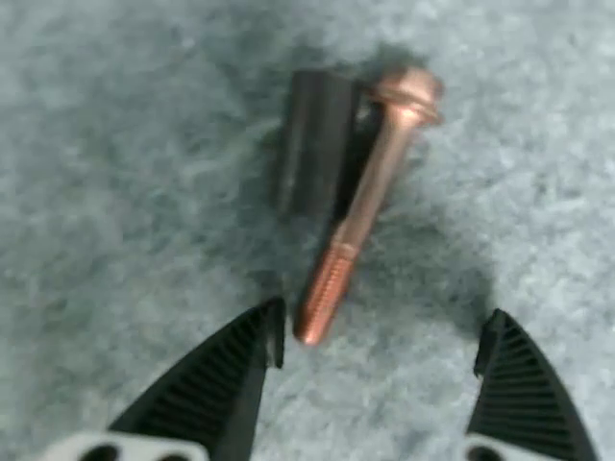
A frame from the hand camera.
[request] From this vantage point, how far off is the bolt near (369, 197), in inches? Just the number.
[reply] 4.3
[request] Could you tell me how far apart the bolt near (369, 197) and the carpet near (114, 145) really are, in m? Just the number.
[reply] 0.072
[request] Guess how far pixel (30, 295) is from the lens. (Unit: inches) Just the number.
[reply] 4.9
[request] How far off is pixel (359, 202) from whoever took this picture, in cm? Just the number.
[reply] 11.1
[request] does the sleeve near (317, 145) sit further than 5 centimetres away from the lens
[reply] Yes.
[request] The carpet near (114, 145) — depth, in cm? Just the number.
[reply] 12.1
